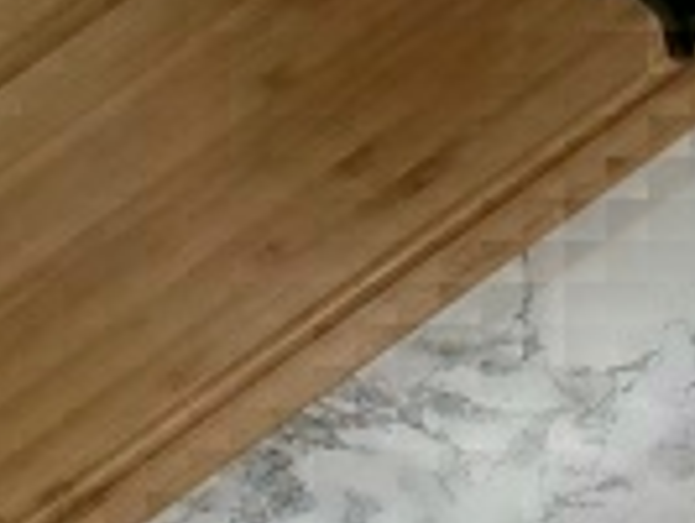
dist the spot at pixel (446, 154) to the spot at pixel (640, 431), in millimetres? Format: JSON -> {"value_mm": 107}
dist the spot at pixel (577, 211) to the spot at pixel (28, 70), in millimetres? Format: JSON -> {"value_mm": 178}
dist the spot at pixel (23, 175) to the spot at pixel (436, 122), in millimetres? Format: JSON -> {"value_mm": 130}
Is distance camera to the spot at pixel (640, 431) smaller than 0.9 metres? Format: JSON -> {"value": true}
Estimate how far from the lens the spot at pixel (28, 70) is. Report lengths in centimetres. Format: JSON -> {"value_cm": 51.3}
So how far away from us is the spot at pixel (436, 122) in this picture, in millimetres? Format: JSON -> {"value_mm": 500}
